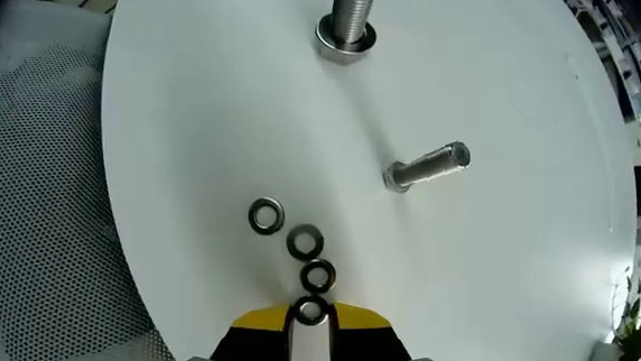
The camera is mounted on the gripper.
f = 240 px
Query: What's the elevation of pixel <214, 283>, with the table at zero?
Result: 0.0cm
